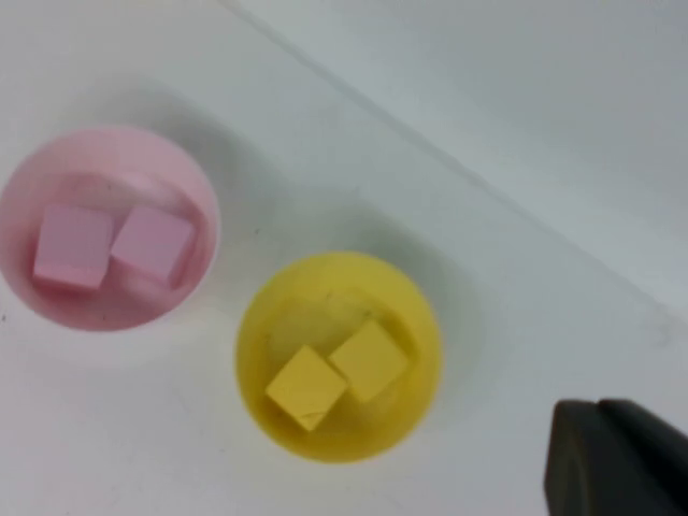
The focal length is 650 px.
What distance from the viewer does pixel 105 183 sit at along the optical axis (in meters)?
0.403

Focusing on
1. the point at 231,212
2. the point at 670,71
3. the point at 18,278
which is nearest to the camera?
the point at 670,71

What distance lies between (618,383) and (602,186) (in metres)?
0.131

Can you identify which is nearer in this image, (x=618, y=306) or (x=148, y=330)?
(x=148, y=330)

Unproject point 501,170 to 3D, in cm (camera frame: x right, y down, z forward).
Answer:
(11.1, -7.1, 45.6)

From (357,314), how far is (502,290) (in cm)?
10.2

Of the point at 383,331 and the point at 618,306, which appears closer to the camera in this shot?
the point at 383,331

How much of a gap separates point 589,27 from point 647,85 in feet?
0.146

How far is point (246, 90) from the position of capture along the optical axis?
0.446m

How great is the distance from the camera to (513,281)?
442mm

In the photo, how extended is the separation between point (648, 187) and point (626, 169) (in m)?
0.019

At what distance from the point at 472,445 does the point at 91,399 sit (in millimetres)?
234

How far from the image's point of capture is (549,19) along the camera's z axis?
1.134 ft

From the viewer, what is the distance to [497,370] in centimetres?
42.7

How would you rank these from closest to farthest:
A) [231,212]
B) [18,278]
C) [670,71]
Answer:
[670,71]
[18,278]
[231,212]

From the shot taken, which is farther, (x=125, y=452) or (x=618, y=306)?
(x=618, y=306)

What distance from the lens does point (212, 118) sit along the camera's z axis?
43.8cm

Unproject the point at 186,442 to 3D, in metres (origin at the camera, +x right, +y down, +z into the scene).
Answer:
(-0.092, 0.101, 0.388)

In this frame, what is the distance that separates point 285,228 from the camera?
42.7 centimetres

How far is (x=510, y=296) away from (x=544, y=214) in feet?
0.213

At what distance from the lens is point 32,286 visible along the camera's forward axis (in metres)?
0.380

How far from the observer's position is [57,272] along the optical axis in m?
0.377

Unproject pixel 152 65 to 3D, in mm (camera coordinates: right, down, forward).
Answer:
(-127, -138, 438)
